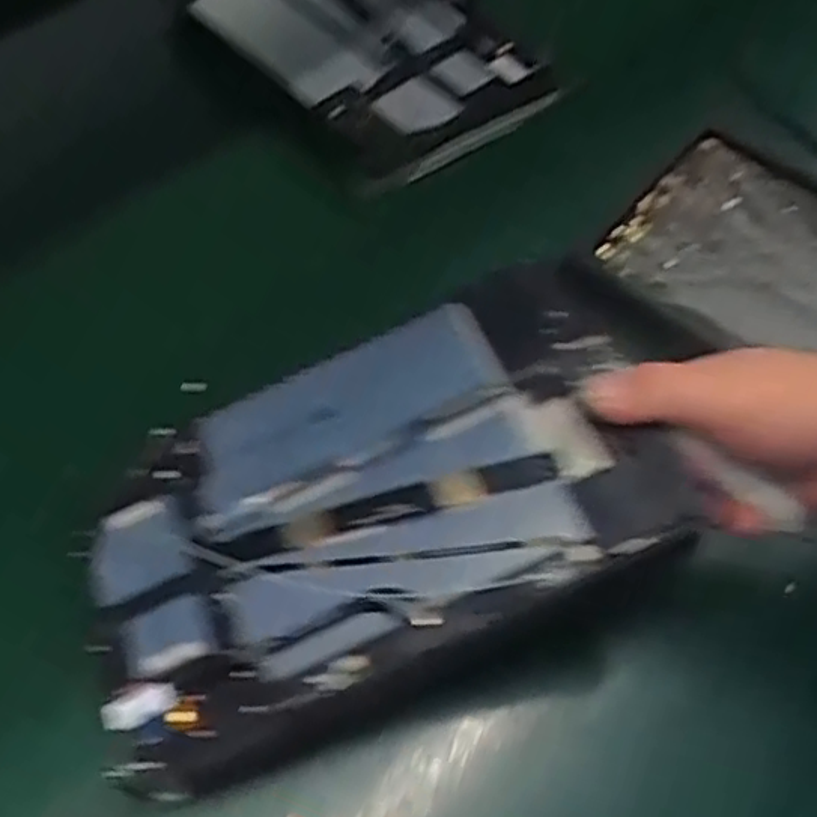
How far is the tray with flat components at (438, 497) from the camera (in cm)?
36.5
